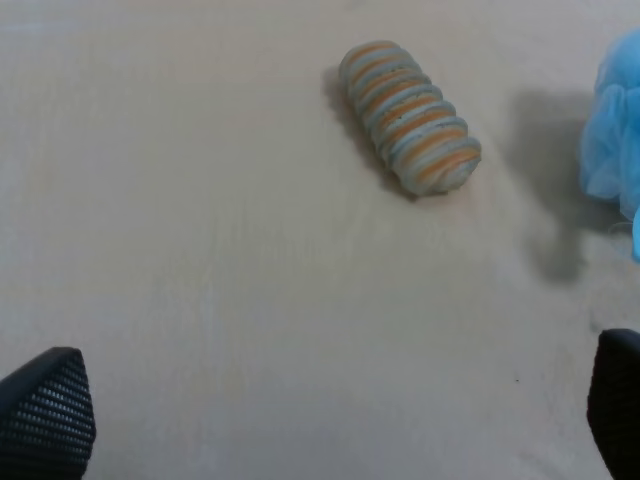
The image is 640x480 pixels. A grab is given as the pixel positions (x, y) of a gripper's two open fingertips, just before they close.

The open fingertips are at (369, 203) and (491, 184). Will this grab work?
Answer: No

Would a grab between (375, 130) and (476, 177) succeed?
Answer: No

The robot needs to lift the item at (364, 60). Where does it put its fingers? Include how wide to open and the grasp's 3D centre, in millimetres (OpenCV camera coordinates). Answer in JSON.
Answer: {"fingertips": [[353, 144], [457, 111]], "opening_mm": 89, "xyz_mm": [64, -87, 466]}

